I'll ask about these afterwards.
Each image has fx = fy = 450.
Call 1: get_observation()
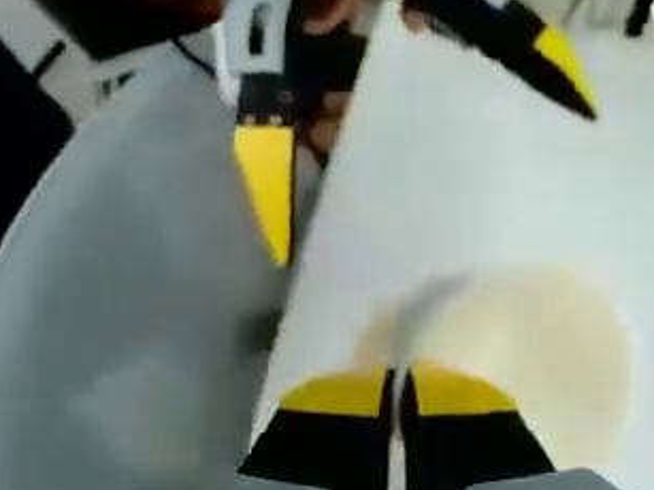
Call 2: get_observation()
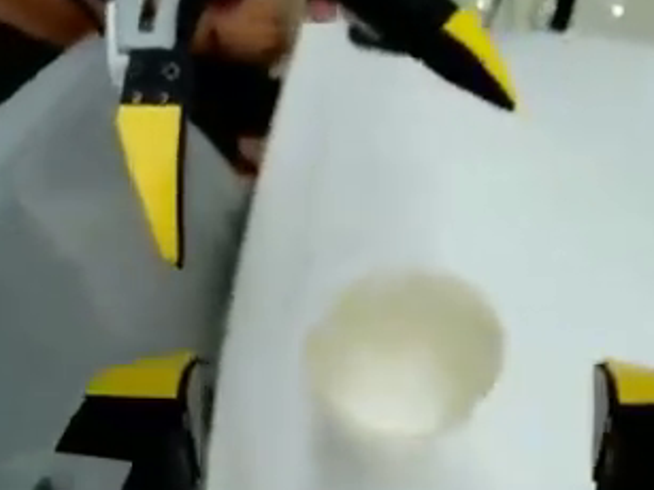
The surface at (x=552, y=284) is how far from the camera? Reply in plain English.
The depth is 29.5 centimeters.
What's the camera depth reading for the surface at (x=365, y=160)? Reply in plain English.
Somewhere near 37.7 centimeters.
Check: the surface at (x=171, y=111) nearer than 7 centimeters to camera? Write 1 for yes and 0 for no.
0
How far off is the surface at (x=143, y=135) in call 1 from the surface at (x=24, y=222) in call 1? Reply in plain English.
About 9.6 centimeters.
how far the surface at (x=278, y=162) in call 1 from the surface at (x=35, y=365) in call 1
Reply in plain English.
Looks like 19.3 centimeters.
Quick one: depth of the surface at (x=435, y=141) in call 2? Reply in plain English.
38.7 centimeters from the camera.
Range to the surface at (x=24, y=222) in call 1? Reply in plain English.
Approximately 21.3 centimeters.
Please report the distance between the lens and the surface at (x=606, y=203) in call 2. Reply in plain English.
Close to 33.4 centimeters.
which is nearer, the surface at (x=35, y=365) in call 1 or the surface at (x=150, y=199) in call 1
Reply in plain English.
The surface at (x=35, y=365) in call 1 is in front.
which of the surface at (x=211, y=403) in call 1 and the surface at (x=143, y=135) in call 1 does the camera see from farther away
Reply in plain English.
Looks like the surface at (x=211, y=403) in call 1.
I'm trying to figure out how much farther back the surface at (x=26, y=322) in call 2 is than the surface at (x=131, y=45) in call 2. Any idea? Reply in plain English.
Depth difference is 6.2 centimeters.
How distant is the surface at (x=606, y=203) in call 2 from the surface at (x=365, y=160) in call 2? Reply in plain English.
21.4 centimeters
